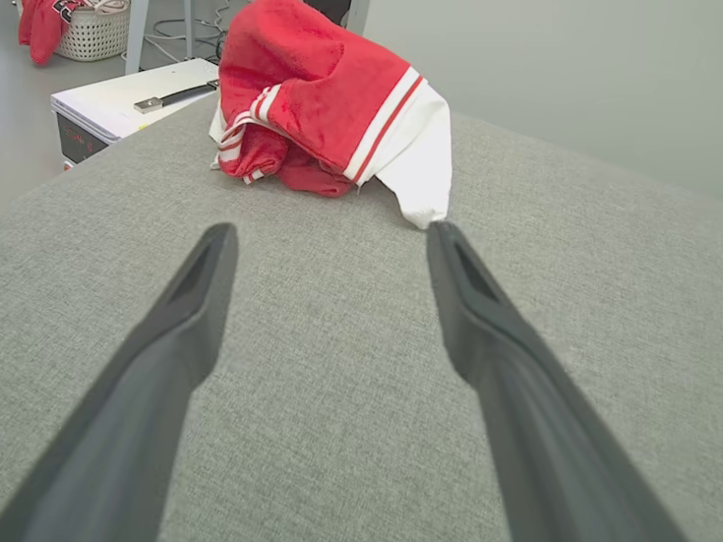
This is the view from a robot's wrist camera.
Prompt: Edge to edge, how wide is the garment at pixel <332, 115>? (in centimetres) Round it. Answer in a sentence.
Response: To fit around the garment at pixel <332, 115>, the fingers should spread 10 centimetres.

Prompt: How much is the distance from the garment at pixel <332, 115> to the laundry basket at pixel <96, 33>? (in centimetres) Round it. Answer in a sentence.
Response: The segment joining the garment at pixel <332, 115> and the laundry basket at pixel <96, 33> has a length of 117 centimetres.

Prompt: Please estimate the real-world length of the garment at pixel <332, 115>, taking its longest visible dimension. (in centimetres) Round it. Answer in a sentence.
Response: In the real world, the longest dimension of the garment at pixel <332, 115> is about 18 centimetres.

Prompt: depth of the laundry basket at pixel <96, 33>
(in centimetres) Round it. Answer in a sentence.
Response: The camera sees the laundry basket at pixel <96, 33> at a depth of 124 centimetres.

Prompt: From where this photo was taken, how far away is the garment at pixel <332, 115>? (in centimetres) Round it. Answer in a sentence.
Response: In camera coordinates, the garment at pixel <332, 115> has a depth of 30 centimetres.

